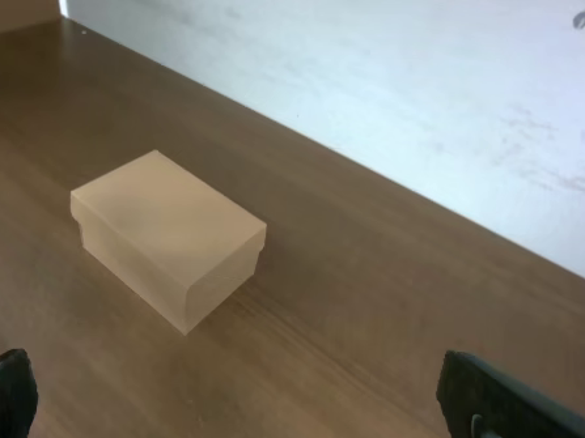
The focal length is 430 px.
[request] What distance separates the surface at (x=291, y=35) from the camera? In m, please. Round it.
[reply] 0.77 m
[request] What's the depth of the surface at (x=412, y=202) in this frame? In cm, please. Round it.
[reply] 79 cm
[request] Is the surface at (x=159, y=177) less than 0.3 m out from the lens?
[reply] nope
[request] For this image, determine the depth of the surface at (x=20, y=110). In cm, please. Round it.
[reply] 72 cm
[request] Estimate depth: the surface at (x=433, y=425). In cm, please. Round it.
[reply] 49 cm
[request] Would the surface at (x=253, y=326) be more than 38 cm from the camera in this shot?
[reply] yep
